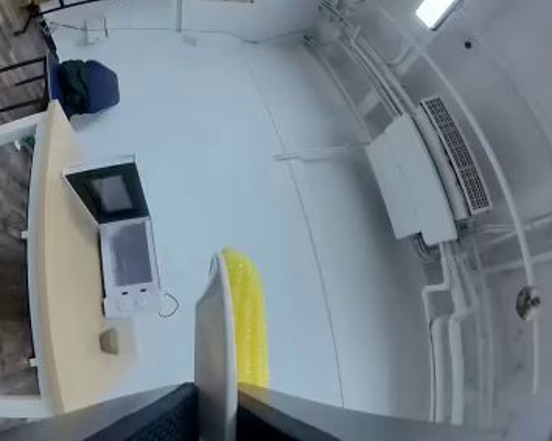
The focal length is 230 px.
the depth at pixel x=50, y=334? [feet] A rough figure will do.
1 ft
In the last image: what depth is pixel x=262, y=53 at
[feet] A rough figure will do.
8 ft
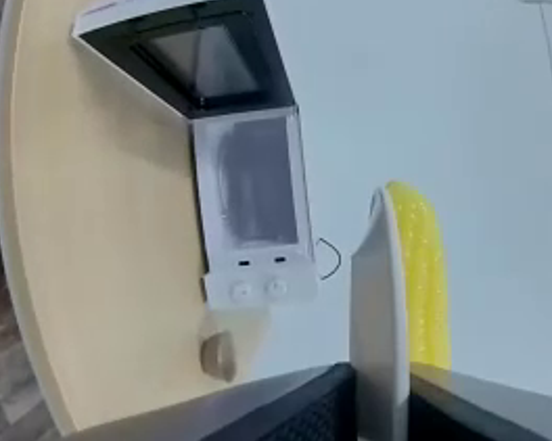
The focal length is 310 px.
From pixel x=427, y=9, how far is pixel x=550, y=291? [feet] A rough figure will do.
4 ft
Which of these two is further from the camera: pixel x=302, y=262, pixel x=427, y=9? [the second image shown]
pixel x=427, y=9
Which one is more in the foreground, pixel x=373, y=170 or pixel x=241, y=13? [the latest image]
pixel x=241, y=13
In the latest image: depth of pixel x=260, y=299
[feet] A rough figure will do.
2 ft
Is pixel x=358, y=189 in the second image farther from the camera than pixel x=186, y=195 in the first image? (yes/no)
no
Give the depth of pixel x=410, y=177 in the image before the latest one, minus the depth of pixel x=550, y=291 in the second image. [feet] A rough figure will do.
2 ft
